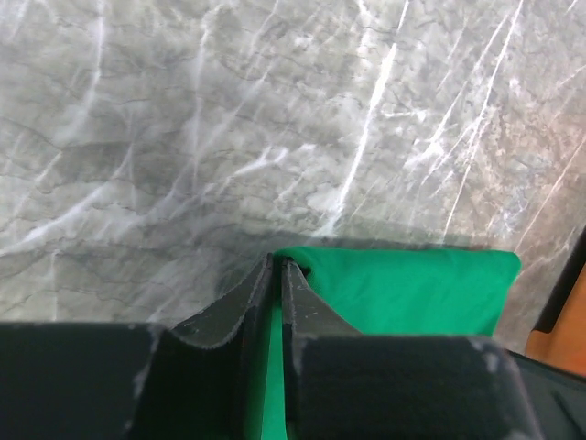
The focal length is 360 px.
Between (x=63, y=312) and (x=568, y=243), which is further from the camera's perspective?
(x=568, y=243)

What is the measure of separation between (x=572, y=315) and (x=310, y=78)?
0.457m

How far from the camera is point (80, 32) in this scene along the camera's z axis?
0.106 meters

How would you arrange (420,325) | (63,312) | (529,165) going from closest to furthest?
(63,312) → (420,325) → (529,165)

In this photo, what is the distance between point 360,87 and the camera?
0.172 m

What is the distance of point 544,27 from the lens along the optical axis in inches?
9.61

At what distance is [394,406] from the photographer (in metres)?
0.030

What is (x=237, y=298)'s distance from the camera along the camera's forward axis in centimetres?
9.8

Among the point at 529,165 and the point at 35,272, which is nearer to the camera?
the point at 35,272

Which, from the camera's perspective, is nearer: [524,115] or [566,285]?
[524,115]

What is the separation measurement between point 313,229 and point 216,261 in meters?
0.053

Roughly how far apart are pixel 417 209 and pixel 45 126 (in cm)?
19.9

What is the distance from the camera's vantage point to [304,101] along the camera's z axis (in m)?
0.157

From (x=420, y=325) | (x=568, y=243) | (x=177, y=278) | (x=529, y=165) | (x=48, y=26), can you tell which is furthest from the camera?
(x=568, y=243)

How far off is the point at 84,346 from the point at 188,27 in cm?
12.0

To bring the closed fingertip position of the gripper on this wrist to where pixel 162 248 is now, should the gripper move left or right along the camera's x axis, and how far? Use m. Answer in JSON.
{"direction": "left", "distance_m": 0.046}

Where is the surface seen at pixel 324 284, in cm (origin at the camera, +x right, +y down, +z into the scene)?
(1.6, 3.0, 17.6)

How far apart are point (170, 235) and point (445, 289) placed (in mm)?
191

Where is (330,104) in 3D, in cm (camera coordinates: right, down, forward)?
(1.8, -5.4, 16.6)

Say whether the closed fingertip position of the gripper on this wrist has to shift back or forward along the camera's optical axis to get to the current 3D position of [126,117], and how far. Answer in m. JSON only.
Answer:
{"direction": "back", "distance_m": 0.029}

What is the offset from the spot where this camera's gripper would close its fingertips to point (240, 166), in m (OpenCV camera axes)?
(-0.016, -0.041, 0.001)

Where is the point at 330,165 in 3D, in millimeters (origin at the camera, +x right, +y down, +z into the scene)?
(19, -28, 177)

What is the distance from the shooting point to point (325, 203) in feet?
0.603

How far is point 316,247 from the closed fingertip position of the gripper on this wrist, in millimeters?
46

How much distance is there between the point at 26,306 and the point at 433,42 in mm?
219

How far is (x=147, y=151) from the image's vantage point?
5.03 inches

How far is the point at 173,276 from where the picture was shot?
14.9cm
